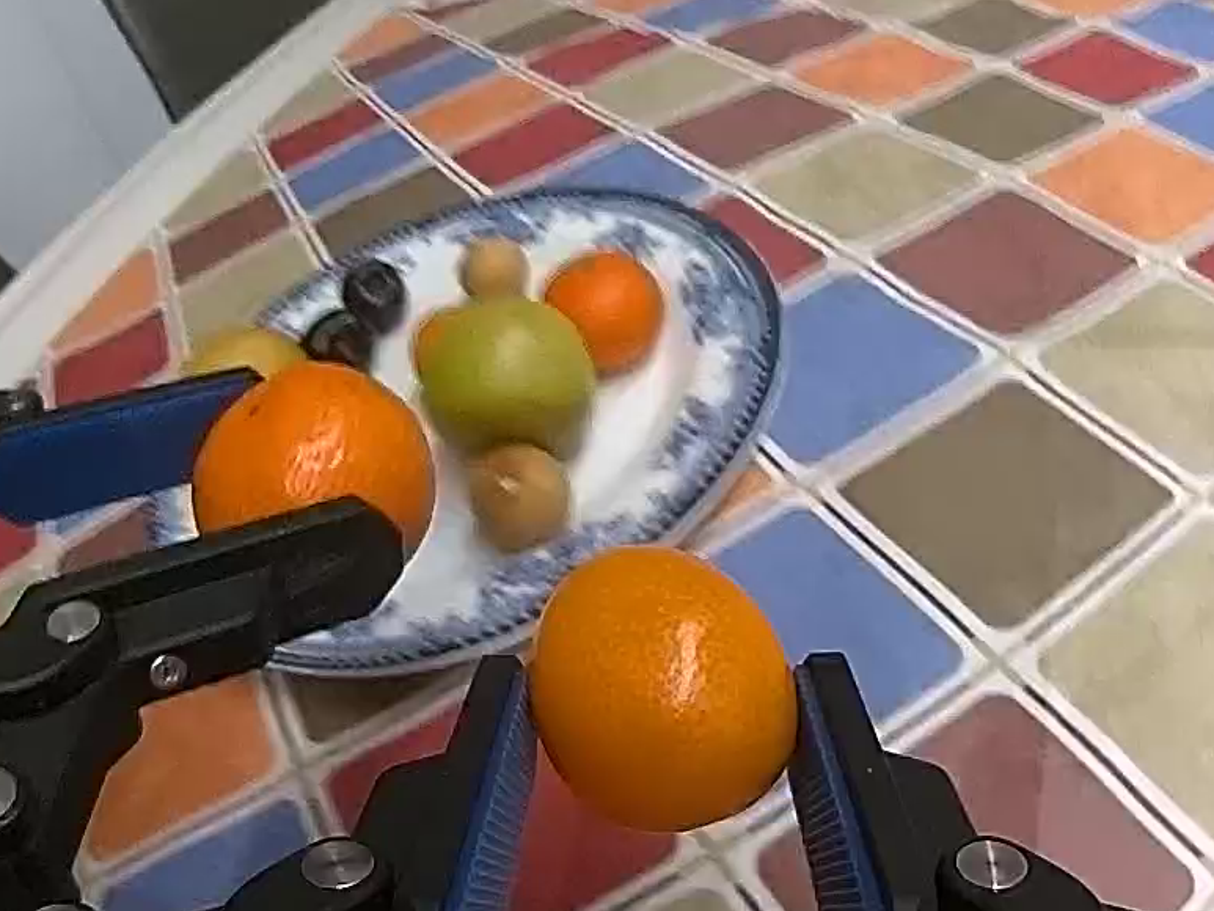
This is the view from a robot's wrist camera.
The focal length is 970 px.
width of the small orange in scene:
3.1 cm
